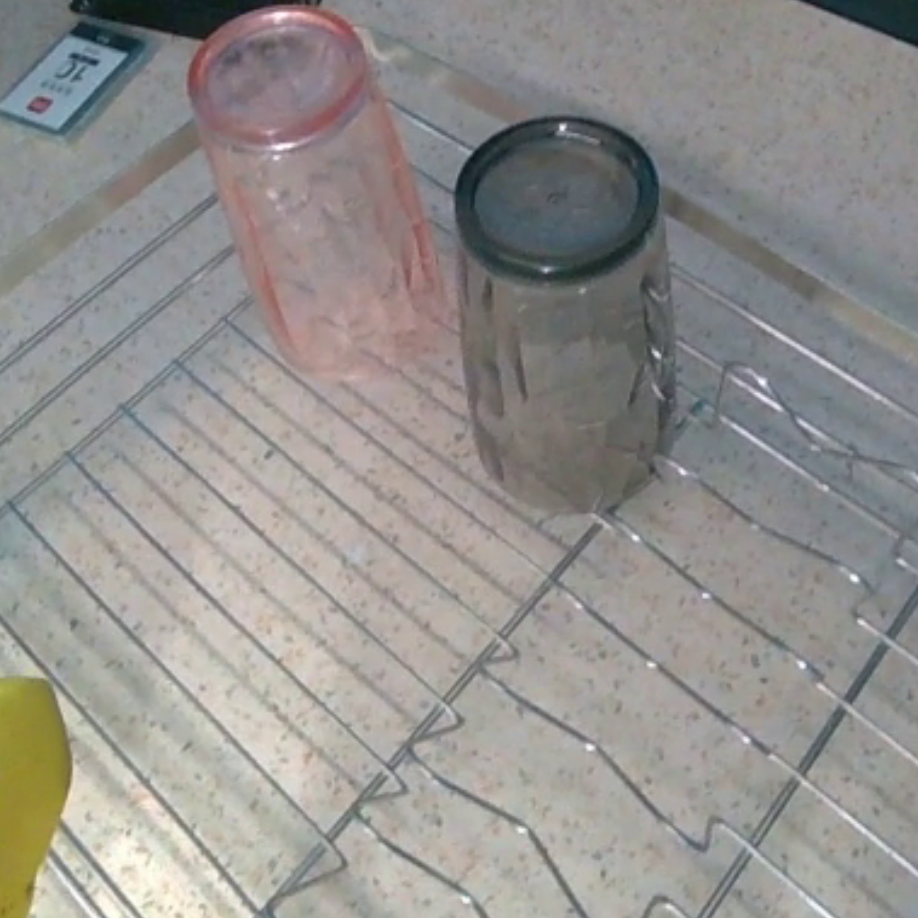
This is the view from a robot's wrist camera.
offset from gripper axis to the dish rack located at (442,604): left 2.3 cm; down 18.2 cm
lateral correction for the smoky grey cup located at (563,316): right
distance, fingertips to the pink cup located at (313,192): 25.4 cm
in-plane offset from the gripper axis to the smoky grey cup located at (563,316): right 1.8 cm; down 3.5 cm
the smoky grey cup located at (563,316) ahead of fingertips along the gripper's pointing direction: 18.6 cm
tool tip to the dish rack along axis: 23.5 cm
